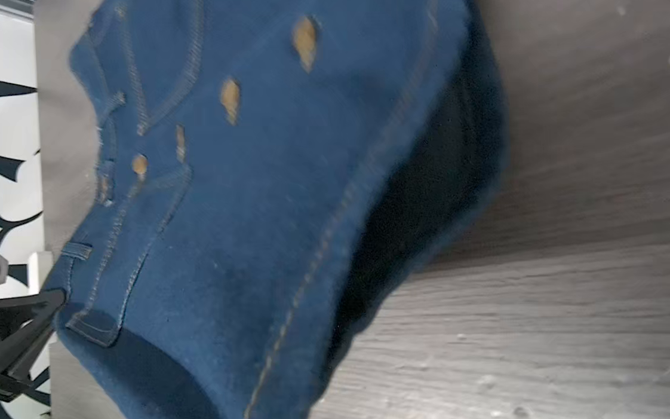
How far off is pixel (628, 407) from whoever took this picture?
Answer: Around 13.9 centimetres.
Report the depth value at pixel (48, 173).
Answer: Around 67.4 centimetres.
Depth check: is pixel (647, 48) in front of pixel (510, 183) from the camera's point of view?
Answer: Yep.
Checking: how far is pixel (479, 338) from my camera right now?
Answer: Around 17.0 centimetres.
